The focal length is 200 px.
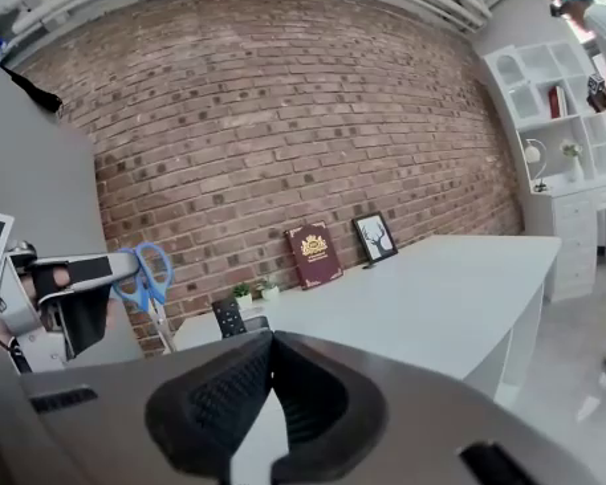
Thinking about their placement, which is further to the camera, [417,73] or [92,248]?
[417,73]

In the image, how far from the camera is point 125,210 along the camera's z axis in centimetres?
57.9

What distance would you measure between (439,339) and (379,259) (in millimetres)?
542

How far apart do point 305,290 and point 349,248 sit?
0.930 feet

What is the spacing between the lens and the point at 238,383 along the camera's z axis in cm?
7.1

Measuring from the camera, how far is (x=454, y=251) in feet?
2.30

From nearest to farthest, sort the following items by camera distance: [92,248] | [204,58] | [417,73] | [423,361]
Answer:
[423,361] < [92,248] < [204,58] < [417,73]

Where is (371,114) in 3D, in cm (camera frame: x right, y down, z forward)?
(36.9, -64.4, 90.6)

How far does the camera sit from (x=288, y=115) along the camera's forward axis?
0.77 meters

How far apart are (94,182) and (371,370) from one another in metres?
0.91

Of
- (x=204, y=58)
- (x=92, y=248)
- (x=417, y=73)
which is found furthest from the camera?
(x=417, y=73)

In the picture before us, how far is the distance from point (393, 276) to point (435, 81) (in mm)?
1506

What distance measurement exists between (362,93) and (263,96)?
53.0cm

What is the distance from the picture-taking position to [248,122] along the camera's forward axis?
718mm

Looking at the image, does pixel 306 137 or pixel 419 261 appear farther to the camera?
pixel 306 137

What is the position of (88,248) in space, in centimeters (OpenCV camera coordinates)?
(-64.8, 2.7, 40.6)

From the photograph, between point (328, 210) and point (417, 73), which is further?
point (417, 73)

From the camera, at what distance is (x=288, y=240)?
739 mm

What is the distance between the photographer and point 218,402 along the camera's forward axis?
0.06 meters

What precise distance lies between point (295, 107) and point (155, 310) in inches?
35.69

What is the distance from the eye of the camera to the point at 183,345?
1.575 feet

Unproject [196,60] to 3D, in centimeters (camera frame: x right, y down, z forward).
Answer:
(-45.4, -83.7, 62.7)

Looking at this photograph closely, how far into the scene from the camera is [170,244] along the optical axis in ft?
2.12
